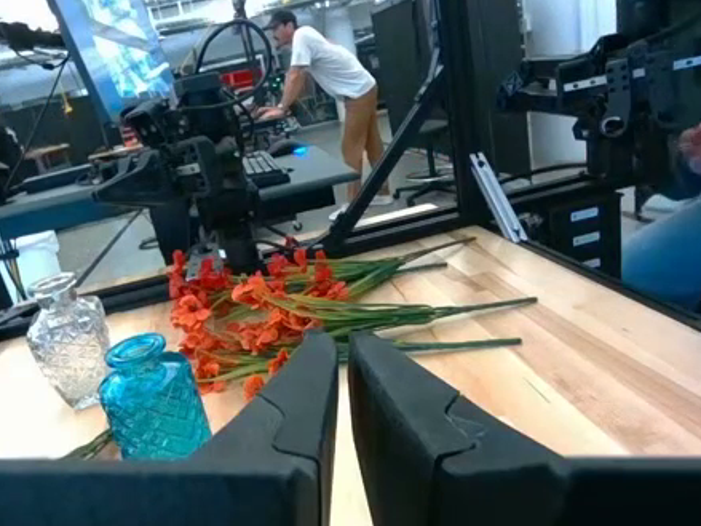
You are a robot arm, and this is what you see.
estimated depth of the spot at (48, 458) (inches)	16.5
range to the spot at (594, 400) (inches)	15.4
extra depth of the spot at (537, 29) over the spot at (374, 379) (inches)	155.6
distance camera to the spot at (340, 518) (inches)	12.6
